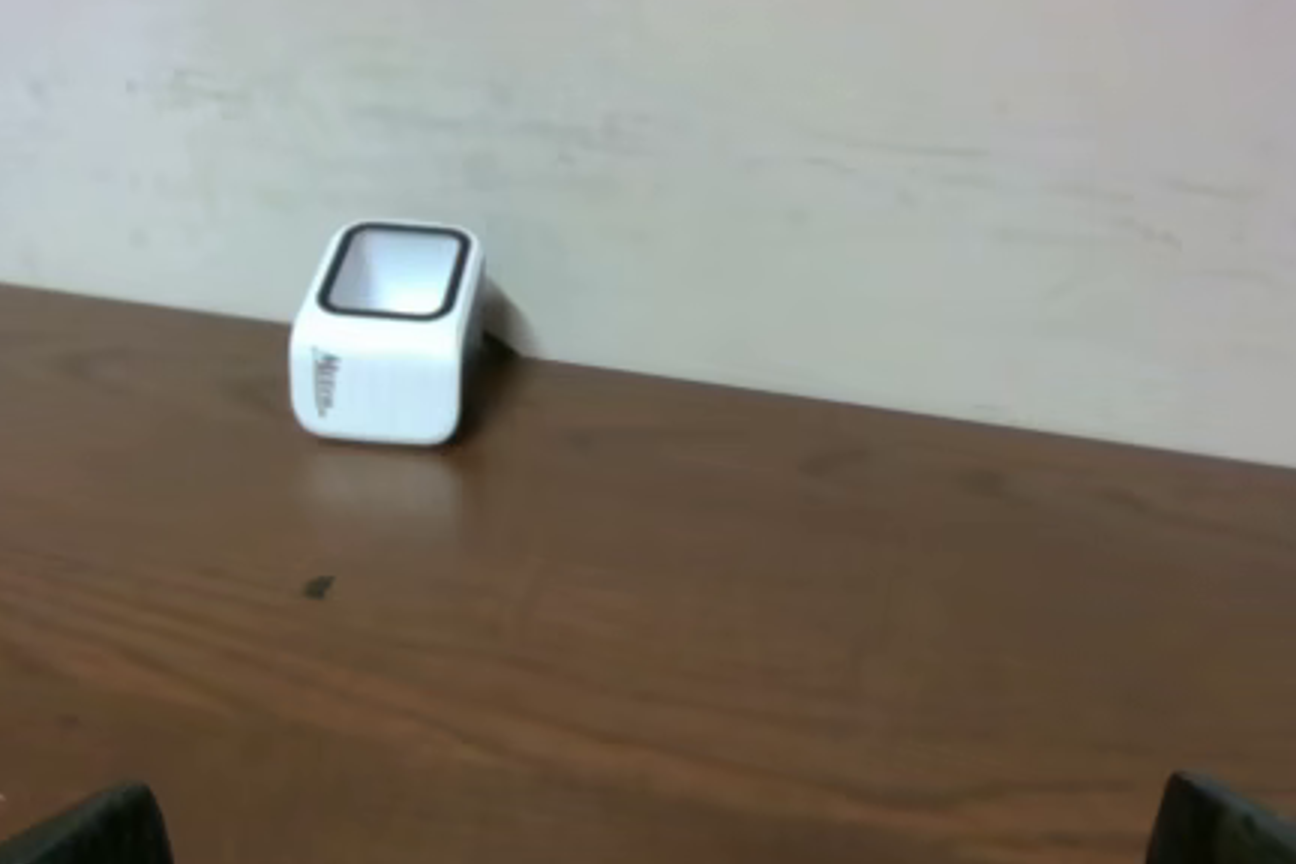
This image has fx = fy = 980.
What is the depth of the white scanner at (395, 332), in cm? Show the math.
Real size ≈ 9.0 cm
Edges: (294, 323), (474, 339)
Apparent size = √((474 - 294)² + (339 - 323)²) = 181 px
Distance = focal length × real size / apparent size = 980 × 9.0 / 181 = 48.7 cm
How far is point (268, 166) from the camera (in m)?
0.599
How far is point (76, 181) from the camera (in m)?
0.629
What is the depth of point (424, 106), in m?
0.564
